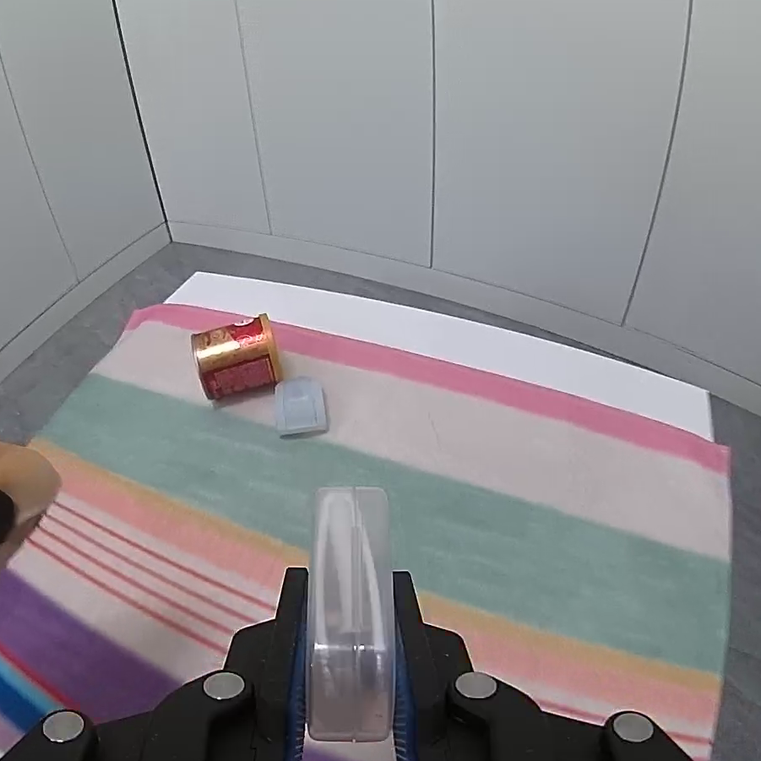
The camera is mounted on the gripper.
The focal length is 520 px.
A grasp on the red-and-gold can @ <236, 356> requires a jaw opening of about 6.0 centimeters.
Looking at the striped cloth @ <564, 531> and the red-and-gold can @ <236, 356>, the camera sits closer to the striped cloth.
